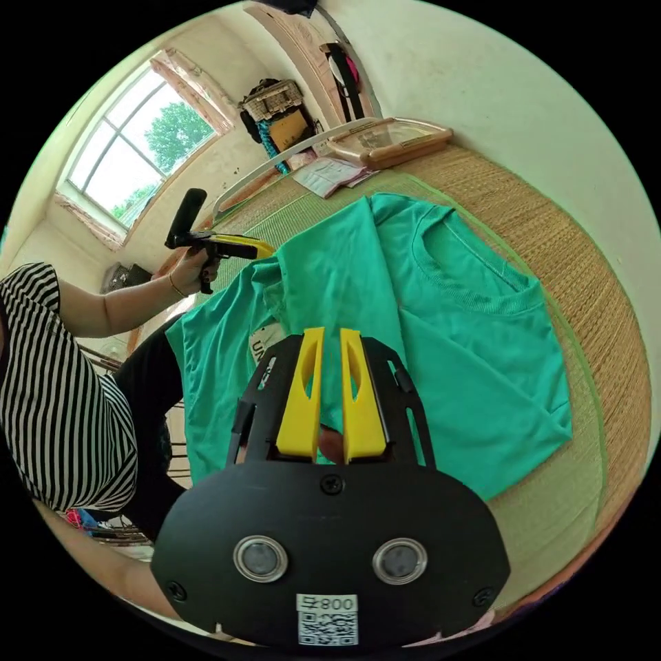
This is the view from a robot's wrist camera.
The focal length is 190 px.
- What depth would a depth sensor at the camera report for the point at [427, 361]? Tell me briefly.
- The camera is separated from the point at [427, 361] by 8 in.
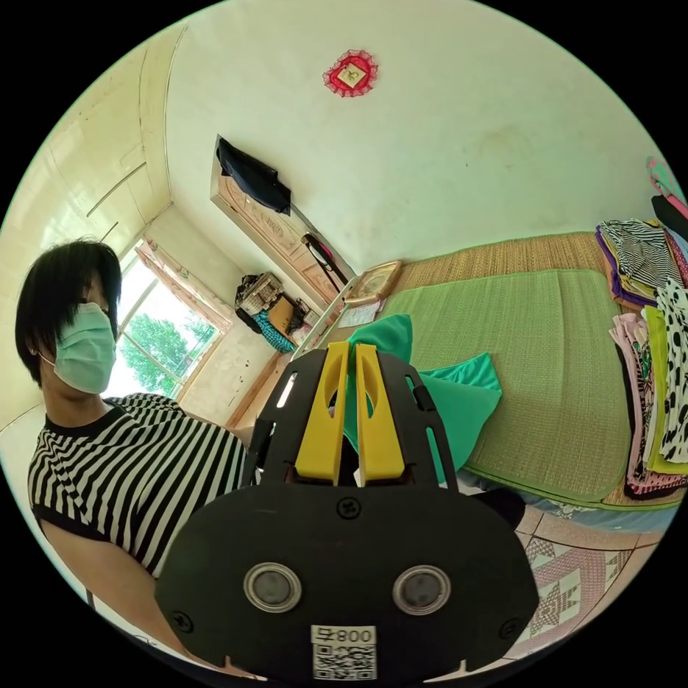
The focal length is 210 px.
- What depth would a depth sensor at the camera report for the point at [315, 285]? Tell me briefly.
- The camera is separated from the point at [315, 285] by 84 in.
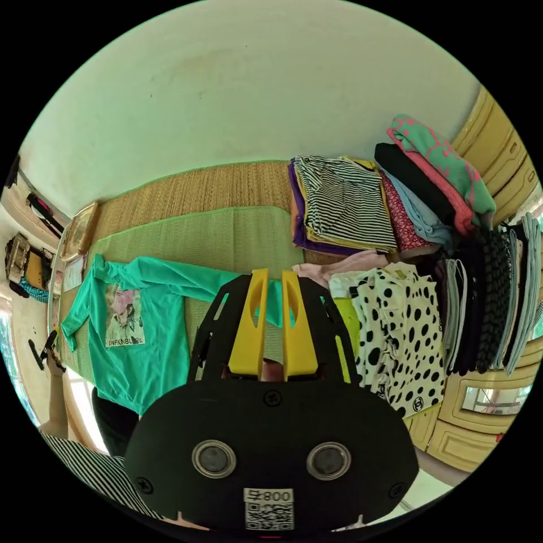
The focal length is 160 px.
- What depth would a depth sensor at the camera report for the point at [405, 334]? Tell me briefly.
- The camera is separated from the point at [405, 334] by 8 in.
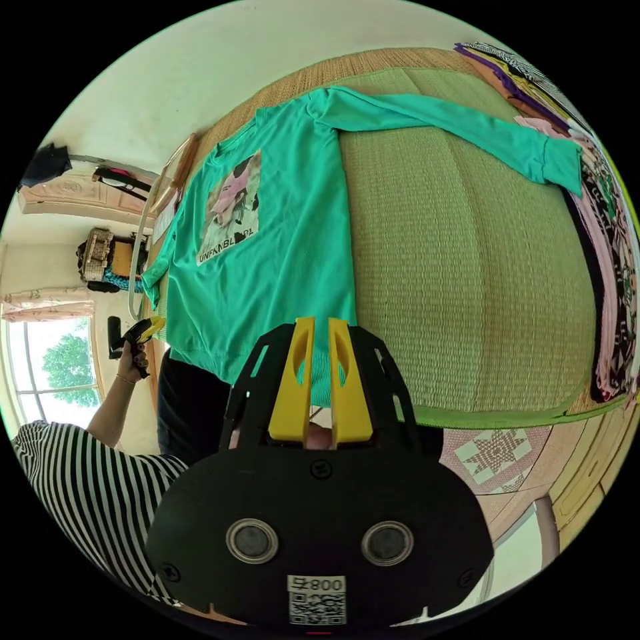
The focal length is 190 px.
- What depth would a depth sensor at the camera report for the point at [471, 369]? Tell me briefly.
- The camera is separated from the point at [471, 369] by 5 in.
